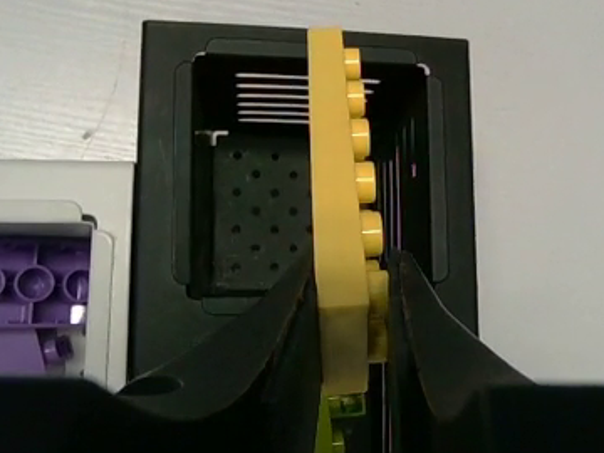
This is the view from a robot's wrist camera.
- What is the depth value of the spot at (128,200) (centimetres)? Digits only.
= 20.3
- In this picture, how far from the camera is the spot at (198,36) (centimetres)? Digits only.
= 20.9
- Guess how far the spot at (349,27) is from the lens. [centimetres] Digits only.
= 34.8
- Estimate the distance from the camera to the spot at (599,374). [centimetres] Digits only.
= 34.4
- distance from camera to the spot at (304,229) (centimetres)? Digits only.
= 31.1
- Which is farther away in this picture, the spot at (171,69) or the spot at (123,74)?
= spot at (123,74)
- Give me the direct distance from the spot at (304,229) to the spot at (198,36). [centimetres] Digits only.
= 12.4
